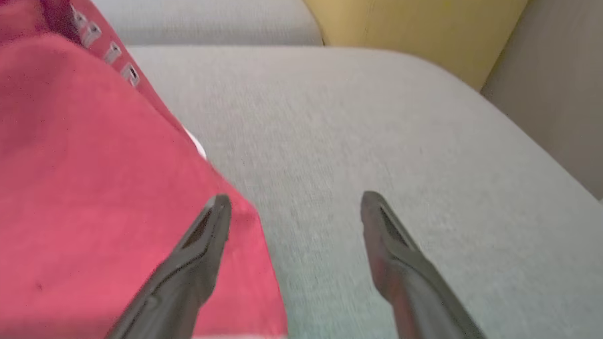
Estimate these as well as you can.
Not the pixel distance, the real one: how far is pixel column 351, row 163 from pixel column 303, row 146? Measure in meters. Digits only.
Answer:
0.042
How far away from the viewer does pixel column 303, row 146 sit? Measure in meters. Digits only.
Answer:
0.276
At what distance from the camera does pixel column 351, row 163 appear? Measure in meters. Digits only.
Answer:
0.267
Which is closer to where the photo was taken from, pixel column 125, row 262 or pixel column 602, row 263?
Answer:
pixel column 125, row 262
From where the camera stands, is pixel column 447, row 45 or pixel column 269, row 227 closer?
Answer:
pixel column 269, row 227
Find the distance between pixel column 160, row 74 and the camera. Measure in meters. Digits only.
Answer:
0.344
